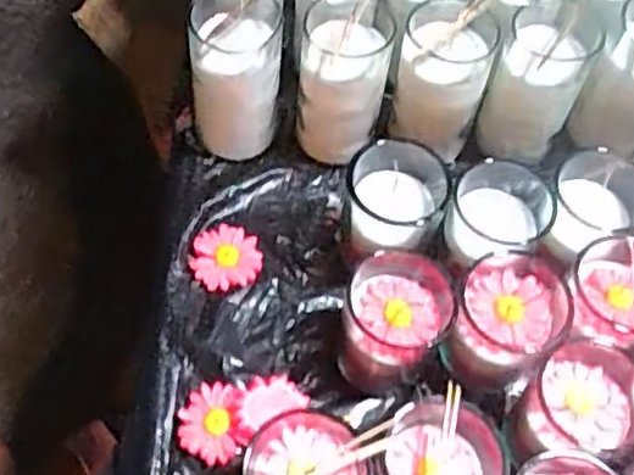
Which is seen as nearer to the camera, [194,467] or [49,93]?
[194,467]

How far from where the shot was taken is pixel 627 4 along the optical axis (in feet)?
1.979

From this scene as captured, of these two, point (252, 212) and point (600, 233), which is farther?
point (252, 212)

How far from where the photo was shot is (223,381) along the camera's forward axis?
526 mm

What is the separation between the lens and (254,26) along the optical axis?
21.45 inches

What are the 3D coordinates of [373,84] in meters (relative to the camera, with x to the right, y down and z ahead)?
(0.041, -0.111, 0.555)

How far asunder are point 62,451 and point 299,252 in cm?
71.8

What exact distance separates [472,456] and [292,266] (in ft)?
0.660

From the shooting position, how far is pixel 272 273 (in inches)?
22.65

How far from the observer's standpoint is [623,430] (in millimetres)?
467

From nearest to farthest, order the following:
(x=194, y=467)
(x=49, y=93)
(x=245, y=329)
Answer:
1. (x=194, y=467)
2. (x=245, y=329)
3. (x=49, y=93)

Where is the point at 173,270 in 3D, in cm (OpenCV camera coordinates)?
(-10.7, 2.5, 57.1)

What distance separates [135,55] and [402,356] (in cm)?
65.2

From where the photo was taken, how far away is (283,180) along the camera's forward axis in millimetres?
617

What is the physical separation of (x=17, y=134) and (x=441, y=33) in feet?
3.920

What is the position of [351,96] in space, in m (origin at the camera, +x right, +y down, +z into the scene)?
(0.026, -0.103, 0.559)

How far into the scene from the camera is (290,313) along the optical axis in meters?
0.562

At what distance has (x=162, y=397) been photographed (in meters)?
0.525

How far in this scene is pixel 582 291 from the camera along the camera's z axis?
511 millimetres

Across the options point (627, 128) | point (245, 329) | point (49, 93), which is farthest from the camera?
point (49, 93)

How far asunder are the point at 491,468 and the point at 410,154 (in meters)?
0.222

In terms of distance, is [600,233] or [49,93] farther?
[49,93]

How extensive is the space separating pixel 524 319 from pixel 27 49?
1.331 meters
